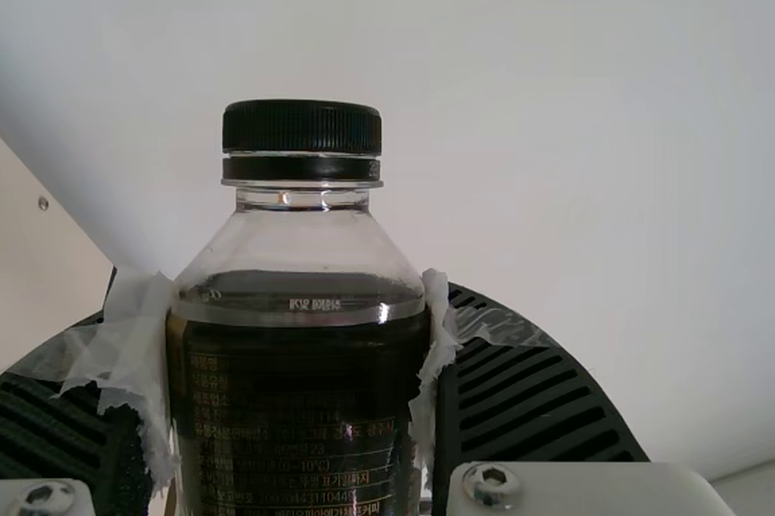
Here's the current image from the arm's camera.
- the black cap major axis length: 1.3 in.
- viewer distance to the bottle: 3.7 in.
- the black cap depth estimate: 4.1 in.
